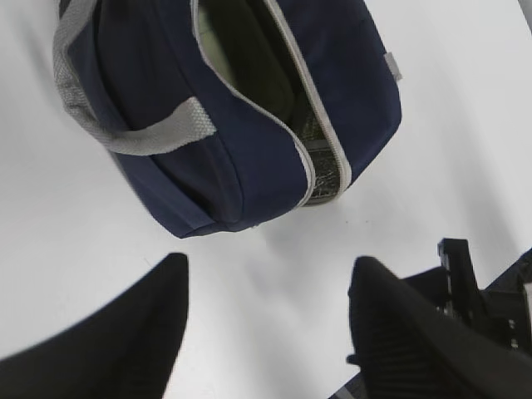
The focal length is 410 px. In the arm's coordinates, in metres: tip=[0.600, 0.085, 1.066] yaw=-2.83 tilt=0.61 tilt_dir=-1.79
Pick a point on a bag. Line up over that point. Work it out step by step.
Bag: pixel (241, 112)
Spot straight below the gripper: (167, 259)
Gap right in the image ≈ 0.007 m
Gap up in the image ≈ 0.077 m
Image right, in the arm's axes = (cos(yaw), sin(yaw)) = (cos(-2.83), sin(-2.83)) = (-0.952, -0.307)
Image up, in the arm's axes = (-sin(yaw), cos(yaw)) = (0.307, -0.952)
Move = gap right * image right + gap up * image up = 0.007 * (-0.952, -0.307) + 0.077 * (0.307, -0.952) = (0.017, -0.075) m
Target = tip + move = (0.600, 0.085) + (0.017, -0.075) = (0.617, 0.010) m
Length of the move = sqrt(0.017^2 + (-0.075)^2) = 0.077 m
Lined up to begin with (within 0.02 m)? 0.077 >= 0.02, so no
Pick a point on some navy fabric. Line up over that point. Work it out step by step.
Navy fabric: pixel (335, 32)
Spot straight below the gripper: (167, 259)
Gap right in the image ≈ 0.083 m
Gap up in the image ≈ 0.153 m
Image right, in the arm's axes = (cos(yaw), sin(yaw)) = (cos(-2.83), sin(-2.83)) = (-0.952, -0.307)
Image up, in the arm's axes = (-sin(yaw), cos(yaw)) = (0.307, -0.952)
Move = gap right * image right + gap up * image up = 0.083 * (-0.952, -0.307) + 0.153 * (0.307, -0.952) = (-0.032, -0.171) m
Target = tip + move = (0.600, 0.085) + (-0.032, -0.171) = (0.568, -0.086) m
Length of the move = sqrt((-0.032)^2 + (-0.171)^2) = 0.174 m
Lined up to begin with (within 0.02 m)? 0.174 >= 0.02, so no
